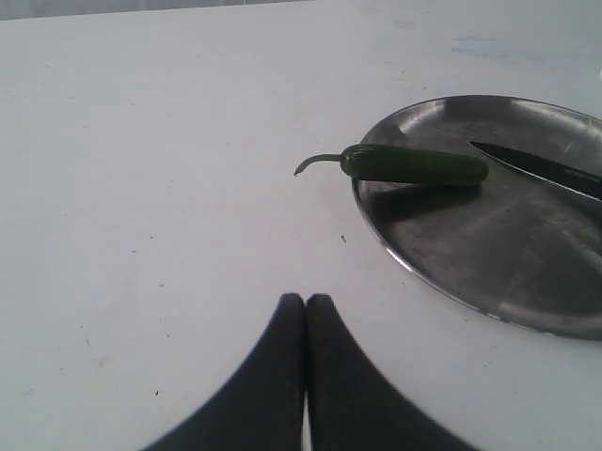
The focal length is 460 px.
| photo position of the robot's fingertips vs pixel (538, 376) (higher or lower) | Higher |
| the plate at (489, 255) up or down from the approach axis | Down |
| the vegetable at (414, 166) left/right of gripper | Right |
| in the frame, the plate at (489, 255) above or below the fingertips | Above |
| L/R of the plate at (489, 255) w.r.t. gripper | Right |
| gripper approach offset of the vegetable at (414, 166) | 8.3in |
